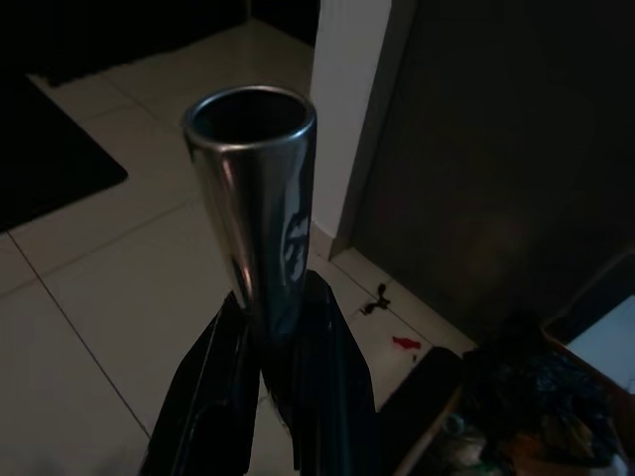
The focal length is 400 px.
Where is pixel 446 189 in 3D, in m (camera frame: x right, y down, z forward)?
(0.246, -0.080, 0.772)

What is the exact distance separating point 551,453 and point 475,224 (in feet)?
1.267

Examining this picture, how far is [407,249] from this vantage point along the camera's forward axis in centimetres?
91.2

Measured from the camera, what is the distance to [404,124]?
769mm

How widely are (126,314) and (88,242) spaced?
0.781 feet

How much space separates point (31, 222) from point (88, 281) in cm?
25.0

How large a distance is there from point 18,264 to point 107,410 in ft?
1.372

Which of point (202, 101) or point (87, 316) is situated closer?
point (202, 101)

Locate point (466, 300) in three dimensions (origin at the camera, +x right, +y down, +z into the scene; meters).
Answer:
(0.316, 0.150, 0.857)

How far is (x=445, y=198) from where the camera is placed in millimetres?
782

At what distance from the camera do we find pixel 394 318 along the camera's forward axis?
92.7 cm

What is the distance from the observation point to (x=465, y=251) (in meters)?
0.801

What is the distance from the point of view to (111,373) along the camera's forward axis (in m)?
0.775

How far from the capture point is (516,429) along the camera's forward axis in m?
0.556

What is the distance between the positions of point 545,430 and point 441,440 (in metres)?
0.154

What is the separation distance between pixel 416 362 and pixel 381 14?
67.3 centimetres

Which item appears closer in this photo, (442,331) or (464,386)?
(464,386)

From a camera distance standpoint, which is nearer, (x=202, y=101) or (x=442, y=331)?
(x=202, y=101)

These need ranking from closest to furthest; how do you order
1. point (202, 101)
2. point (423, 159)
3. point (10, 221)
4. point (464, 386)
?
point (202, 101) < point (464, 386) < point (423, 159) < point (10, 221)

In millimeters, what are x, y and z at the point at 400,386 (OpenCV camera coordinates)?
(166, 318, 817)

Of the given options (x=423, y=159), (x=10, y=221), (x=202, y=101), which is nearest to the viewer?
(x=202, y=101)

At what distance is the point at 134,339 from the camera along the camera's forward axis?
0.819m

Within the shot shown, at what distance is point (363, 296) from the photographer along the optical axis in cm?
96.1
